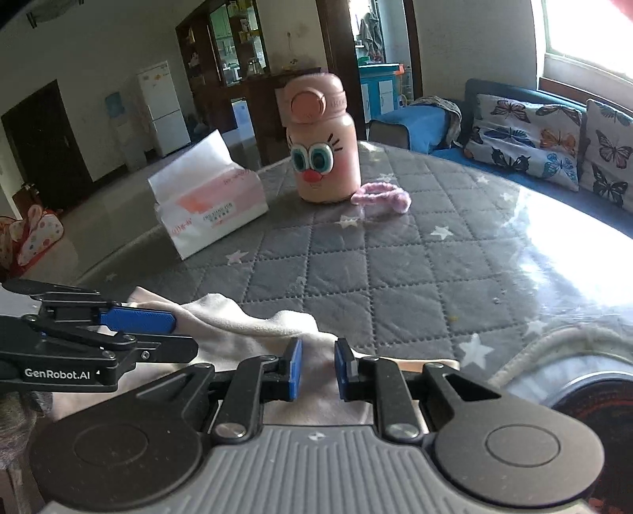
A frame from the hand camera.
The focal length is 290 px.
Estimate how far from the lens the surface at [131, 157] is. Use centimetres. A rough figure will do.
about 362 cm
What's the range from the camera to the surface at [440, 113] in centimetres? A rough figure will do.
about 122 cm
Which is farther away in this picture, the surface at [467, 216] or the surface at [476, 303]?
the surface at [467, 216]
